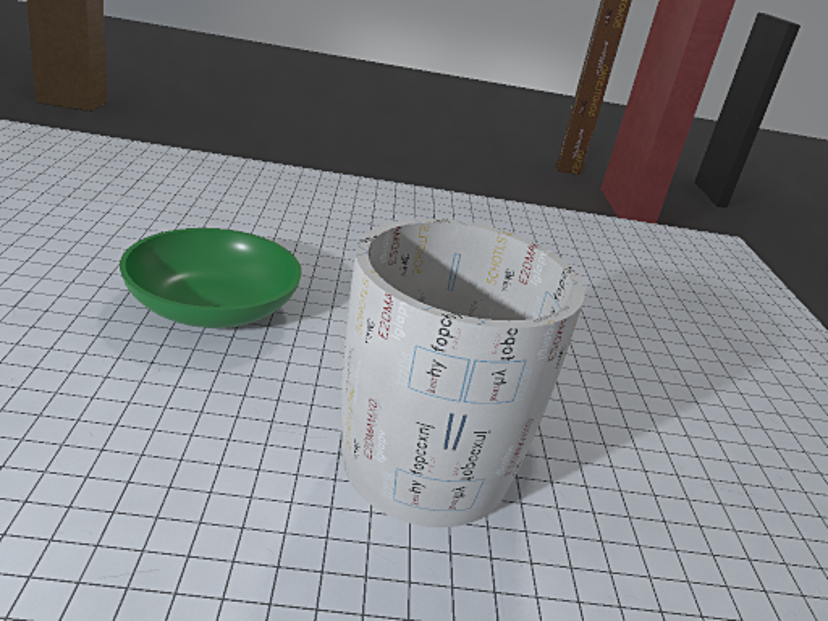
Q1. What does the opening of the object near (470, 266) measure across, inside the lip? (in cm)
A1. ~7.9 centimeters

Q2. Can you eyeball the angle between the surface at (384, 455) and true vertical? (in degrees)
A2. ~5°

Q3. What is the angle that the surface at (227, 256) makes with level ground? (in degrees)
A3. ~47°

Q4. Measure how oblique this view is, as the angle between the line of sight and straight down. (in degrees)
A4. ~61°

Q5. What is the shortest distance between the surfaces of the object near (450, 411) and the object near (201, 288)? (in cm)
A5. ~7.5 centimeters

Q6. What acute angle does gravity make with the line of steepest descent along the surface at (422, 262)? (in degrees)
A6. ~1°

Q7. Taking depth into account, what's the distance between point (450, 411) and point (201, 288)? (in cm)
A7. ~21.6 centimeters

